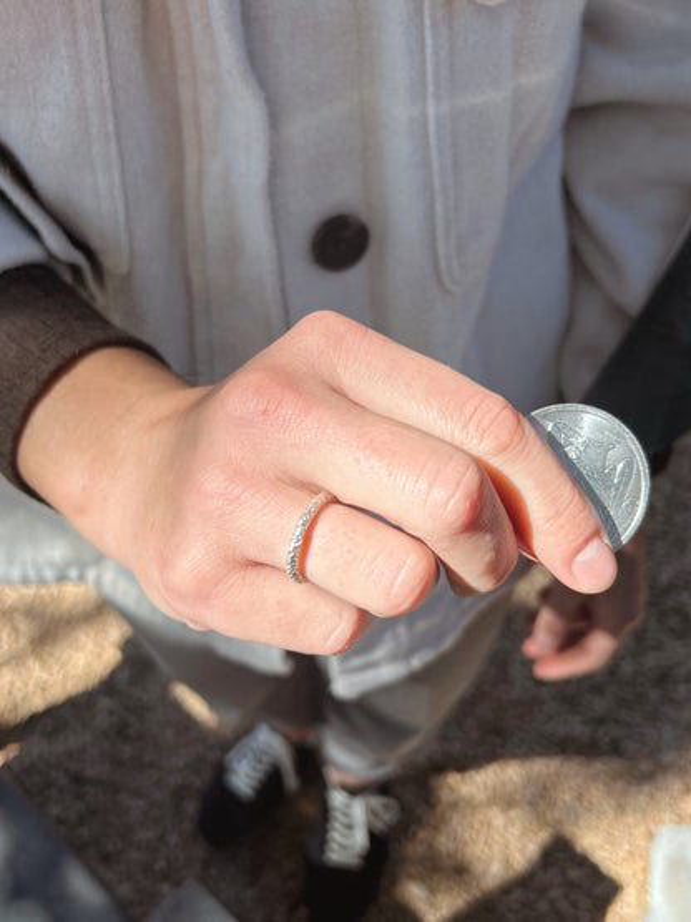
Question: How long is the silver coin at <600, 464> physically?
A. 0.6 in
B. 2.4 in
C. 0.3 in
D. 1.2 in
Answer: D.

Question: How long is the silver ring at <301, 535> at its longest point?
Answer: 0.6 in

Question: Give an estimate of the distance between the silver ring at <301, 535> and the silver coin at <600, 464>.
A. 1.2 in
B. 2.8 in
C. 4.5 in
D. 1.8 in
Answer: B.

